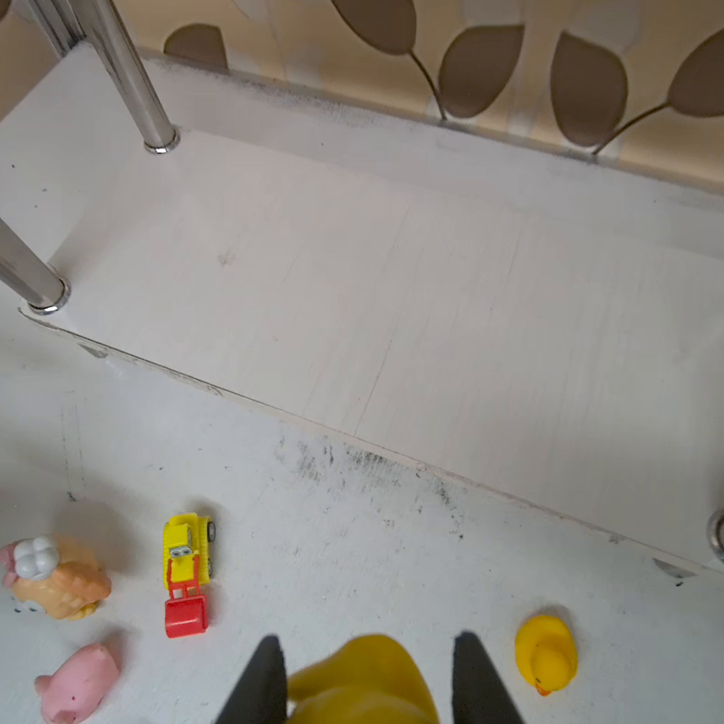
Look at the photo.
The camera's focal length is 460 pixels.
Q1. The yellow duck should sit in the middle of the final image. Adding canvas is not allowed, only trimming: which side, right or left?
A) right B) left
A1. B

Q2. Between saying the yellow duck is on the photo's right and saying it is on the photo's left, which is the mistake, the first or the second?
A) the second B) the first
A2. A

